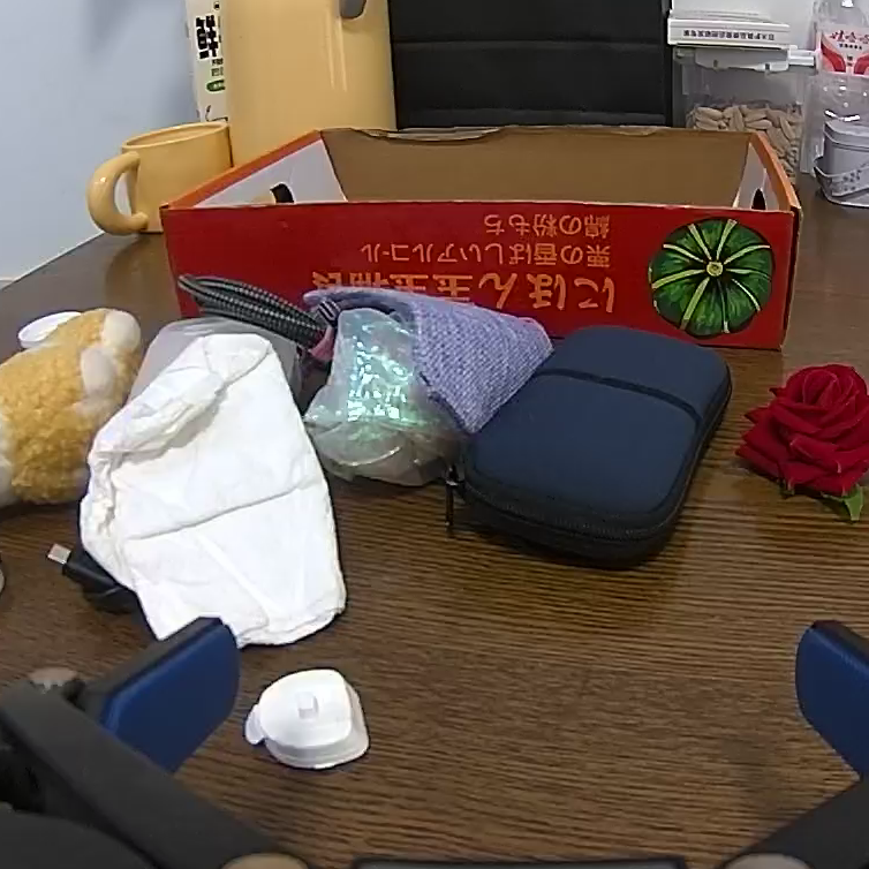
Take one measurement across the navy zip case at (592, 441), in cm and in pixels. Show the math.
Physical span ≈ 6.7 cm
Edges: (506, 404), (690, 484)
Span in the image = √((690 - 506)² + (484 - 404)²) = 201 px
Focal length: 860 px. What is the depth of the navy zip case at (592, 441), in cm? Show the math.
Distance from the camera = focal length × physical span / span in the image = 860 × 6.7 / 201 = 28.7 cm
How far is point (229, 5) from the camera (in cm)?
59.1
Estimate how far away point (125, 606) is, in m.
0.247
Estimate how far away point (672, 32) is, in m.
0.611
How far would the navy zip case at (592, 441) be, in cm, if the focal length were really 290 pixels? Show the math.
Distance from the camera = focal length × physical span / span in the image = 290 × 6.7 / 201 = 9.7 cm
